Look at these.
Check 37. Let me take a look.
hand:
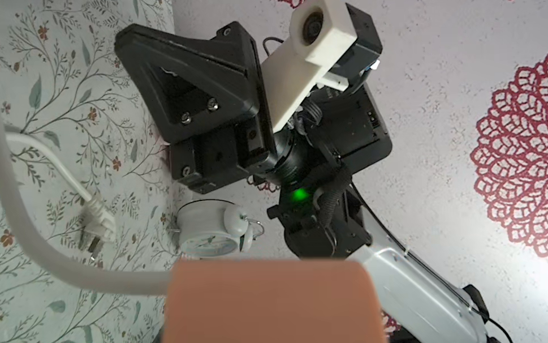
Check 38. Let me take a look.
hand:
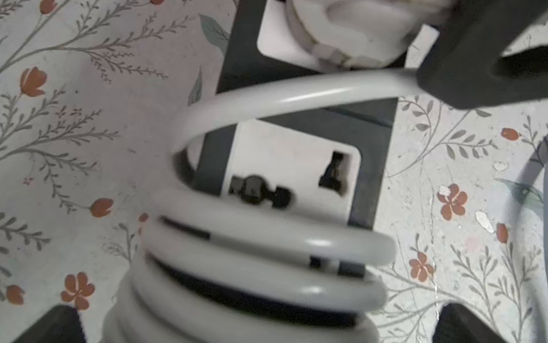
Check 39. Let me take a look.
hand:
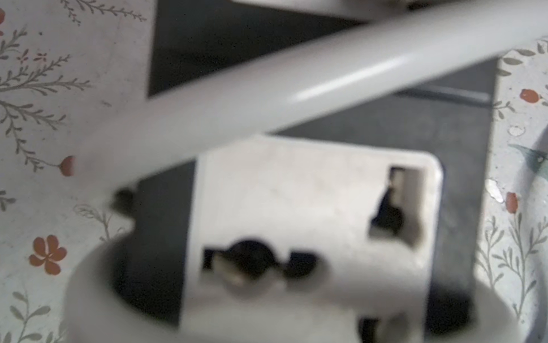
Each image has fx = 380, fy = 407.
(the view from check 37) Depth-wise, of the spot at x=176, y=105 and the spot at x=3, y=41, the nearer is the spot at x=176, y=105.
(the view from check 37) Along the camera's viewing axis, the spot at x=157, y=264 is 580 mm out.
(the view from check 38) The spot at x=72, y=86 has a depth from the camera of 195 mm.
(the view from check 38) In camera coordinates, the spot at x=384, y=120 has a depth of 94 mm.
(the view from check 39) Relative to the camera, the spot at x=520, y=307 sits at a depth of 186 mm.
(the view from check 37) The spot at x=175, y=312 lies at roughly 71 mm from the camera.
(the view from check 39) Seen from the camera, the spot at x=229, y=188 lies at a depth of 60 mm.
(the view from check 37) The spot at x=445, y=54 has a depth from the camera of 720 mm.
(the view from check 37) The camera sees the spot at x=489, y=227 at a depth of 796 mm.
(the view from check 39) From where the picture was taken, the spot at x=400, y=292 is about 64 mm away.
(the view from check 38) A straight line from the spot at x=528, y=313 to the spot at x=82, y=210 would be 227 mm long.
